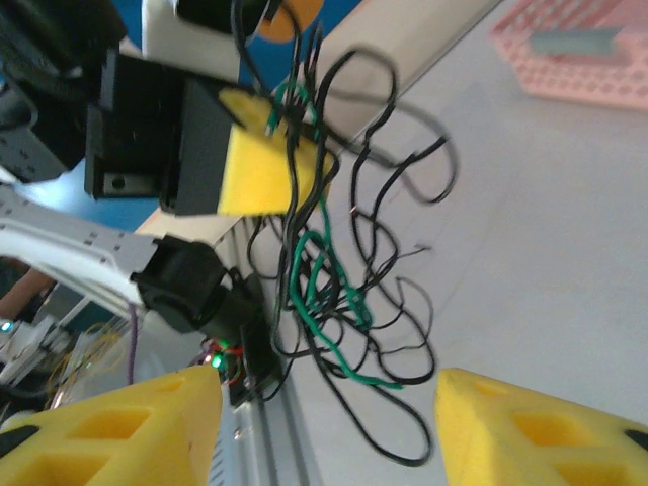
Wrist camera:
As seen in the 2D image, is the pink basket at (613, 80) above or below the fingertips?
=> above
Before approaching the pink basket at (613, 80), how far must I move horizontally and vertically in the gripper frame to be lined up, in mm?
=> right 224; up 47
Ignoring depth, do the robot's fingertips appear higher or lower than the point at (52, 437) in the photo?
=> higher
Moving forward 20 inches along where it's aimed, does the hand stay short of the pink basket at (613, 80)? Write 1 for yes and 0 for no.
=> 0
